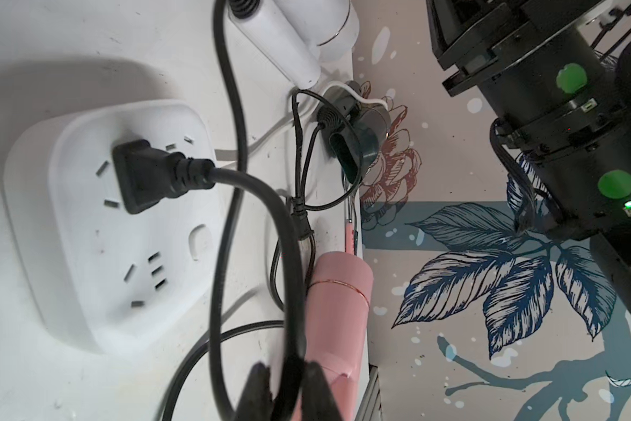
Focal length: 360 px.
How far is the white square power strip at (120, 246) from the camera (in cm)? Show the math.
Actual size ≈ 9.6 cm
Edge pixels: (99, 109), (138, 355)
Size in the image = √((138 − 99)² + (355 − 109)²) = 249 px
Distance from the camera = focal length × actual size ÷ size in the image = 360 × 9.6 ÷ 249 = 13.9 cm
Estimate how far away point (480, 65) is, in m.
0.20
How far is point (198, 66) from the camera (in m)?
0.24
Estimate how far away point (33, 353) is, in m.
0.14
